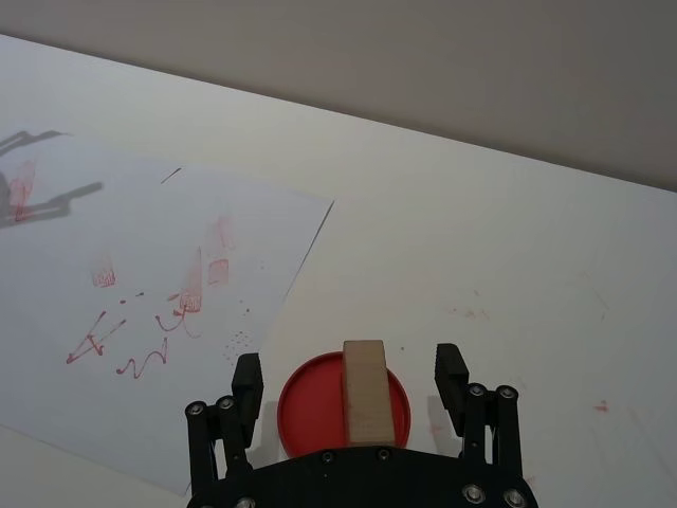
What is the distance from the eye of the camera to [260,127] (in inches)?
13.75

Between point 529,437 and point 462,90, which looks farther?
point 462,90

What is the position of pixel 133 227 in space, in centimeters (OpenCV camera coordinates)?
(-14.3, -1.9, 28.7)

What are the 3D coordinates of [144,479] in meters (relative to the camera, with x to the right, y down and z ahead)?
(-0.097, 0.112, 0.204)

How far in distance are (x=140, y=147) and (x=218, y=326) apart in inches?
6.92

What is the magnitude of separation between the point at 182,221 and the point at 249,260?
0.194 ft

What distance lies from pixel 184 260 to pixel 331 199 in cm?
11.1

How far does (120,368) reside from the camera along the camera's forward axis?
23.3 cm

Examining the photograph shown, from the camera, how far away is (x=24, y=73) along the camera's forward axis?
1.261 feet

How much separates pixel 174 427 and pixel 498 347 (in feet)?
0.61

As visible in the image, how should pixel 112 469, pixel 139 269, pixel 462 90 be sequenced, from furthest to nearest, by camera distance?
pixel 462 90 > pixel 139 269 > pixel 112 469

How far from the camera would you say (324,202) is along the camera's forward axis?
304 mm

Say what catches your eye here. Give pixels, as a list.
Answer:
- stamp (365, 391)

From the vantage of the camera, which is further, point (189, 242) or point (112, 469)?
point (189, 242)

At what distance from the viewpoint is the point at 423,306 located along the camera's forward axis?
0.26 m

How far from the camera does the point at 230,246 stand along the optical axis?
280 millimetres

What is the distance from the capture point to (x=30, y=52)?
16.00 inches

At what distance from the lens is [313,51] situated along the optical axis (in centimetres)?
36.9
